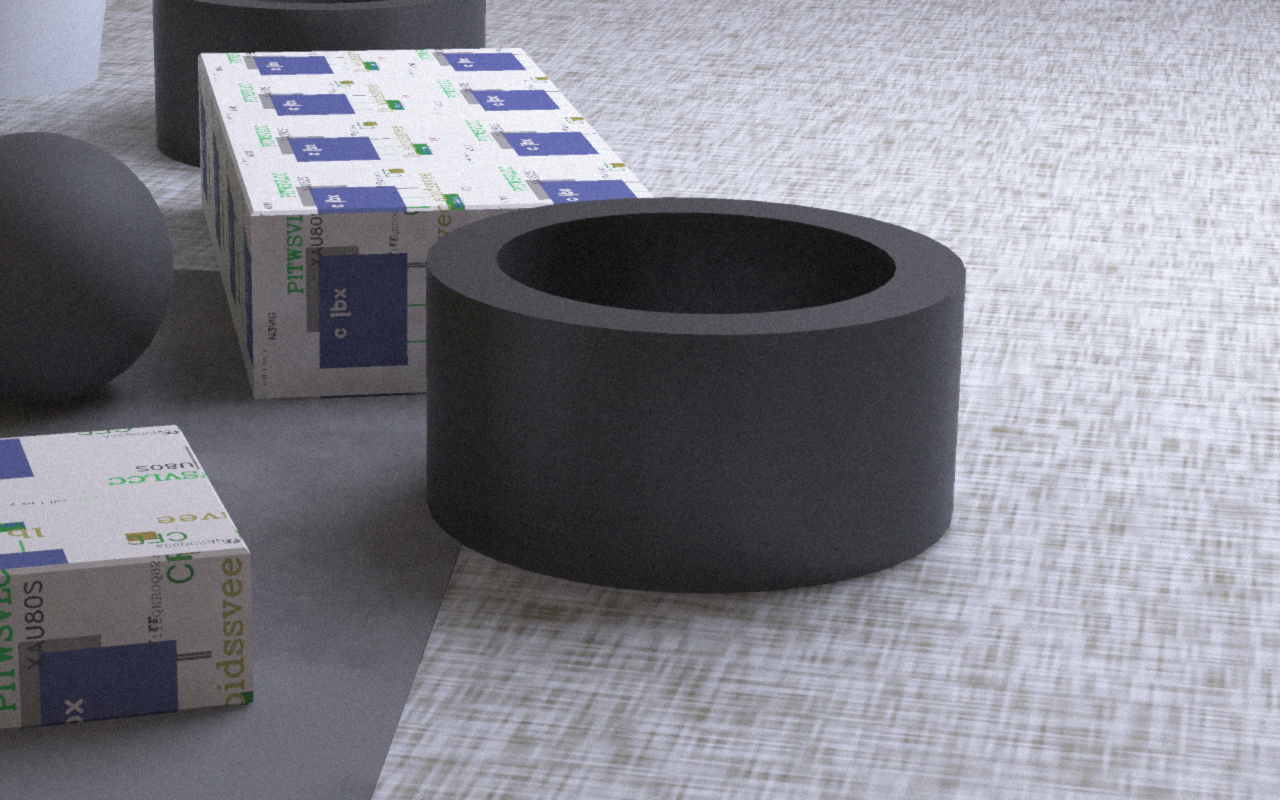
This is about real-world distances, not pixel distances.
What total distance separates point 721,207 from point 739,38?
462 mm

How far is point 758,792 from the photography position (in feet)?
1.461

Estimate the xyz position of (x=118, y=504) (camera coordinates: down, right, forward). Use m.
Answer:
(0.017, -0.086, 0.481)

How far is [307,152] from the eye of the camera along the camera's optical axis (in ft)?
2.190

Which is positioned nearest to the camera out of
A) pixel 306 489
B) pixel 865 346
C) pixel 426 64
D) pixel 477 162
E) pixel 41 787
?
pixel 41 787

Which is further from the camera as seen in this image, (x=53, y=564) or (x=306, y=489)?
(x=306, y=489)

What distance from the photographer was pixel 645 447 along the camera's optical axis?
0.515 m

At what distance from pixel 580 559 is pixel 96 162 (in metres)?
0.151

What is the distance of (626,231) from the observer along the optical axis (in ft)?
1.942

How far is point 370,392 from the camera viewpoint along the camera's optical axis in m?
0.629

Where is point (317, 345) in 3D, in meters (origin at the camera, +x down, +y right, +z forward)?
(-0.012, -0.069, 0.624)

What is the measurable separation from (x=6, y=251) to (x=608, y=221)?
0.121 meters

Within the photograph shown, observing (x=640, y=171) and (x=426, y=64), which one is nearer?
(x=426, y=64)

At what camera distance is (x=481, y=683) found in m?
0.483

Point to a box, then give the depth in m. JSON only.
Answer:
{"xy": [371, 196], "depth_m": 0.628}

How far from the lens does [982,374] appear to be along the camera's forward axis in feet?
2.159

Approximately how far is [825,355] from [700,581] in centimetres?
4.6

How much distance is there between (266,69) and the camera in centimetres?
76.0
